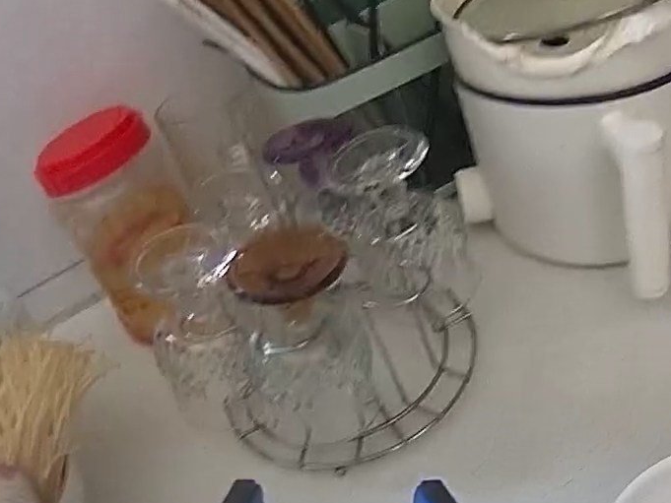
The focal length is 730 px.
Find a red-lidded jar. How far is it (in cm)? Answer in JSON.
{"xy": [111, 178], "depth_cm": 49.0}
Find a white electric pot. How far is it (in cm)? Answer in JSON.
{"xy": [576, 63], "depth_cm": 36.8}
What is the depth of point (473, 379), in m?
0.437
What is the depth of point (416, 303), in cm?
49.4
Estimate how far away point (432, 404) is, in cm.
43.0
